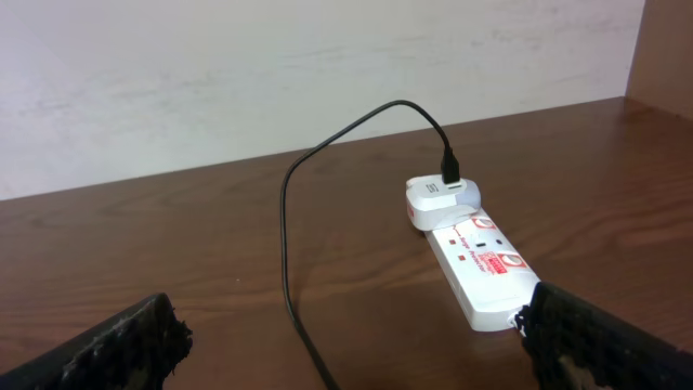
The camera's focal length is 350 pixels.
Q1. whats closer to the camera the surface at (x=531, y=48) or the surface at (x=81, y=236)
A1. the surface at (x=81, y=236)

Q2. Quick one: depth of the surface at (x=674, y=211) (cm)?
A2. about 34.7 cm

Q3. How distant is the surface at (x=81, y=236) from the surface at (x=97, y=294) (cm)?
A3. about 15.5 cm

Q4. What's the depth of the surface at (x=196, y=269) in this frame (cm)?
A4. about 38.0 cm

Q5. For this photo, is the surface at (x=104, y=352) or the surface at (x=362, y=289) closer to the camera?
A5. the surface at (x=104, y=352)

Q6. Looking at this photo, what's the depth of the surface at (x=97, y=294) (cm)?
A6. about 37.2 cm

